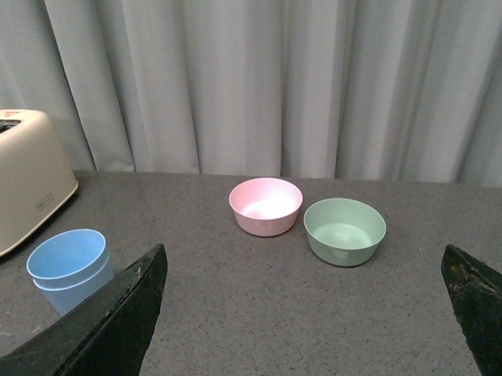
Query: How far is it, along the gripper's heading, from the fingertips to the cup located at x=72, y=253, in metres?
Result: 0.219 m.
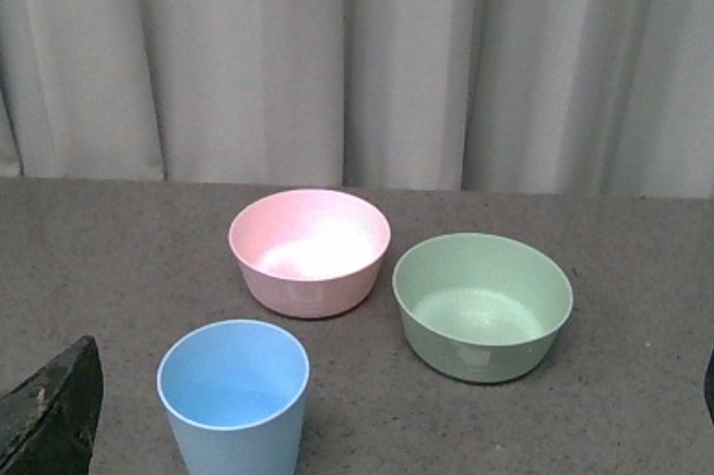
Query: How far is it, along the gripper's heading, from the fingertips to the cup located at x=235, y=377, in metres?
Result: 0.233 m.
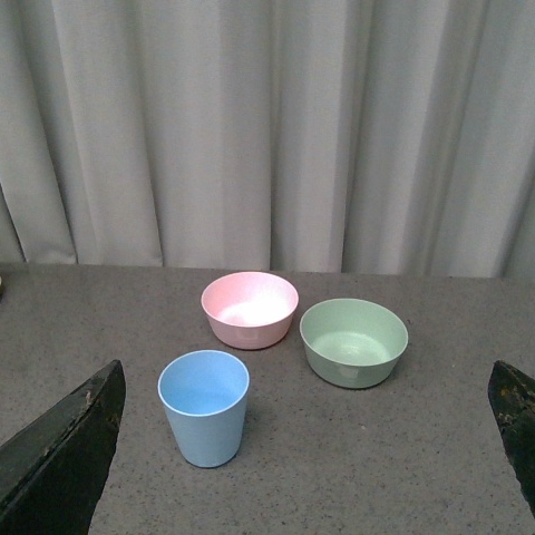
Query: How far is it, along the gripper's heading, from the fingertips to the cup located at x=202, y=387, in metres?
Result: 0.232 m.
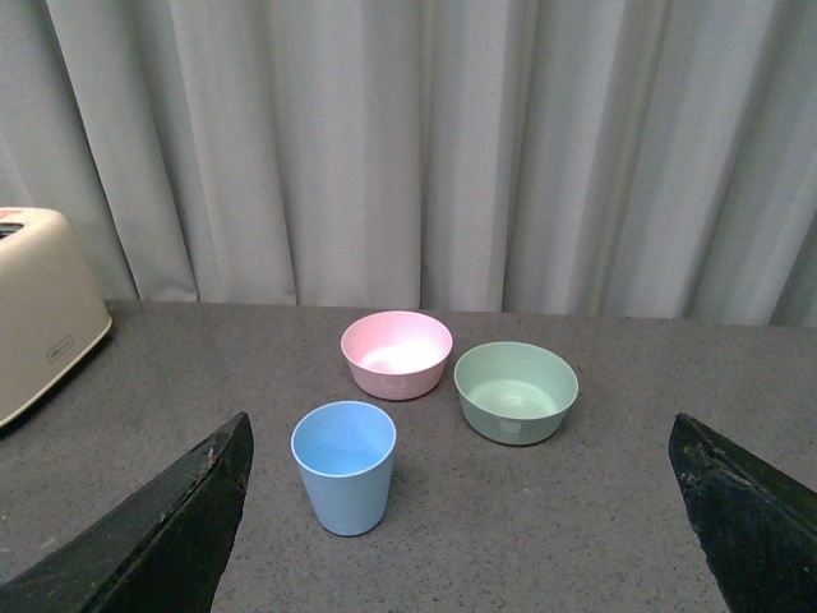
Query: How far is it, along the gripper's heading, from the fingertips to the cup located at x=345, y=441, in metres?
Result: 0.233 m.
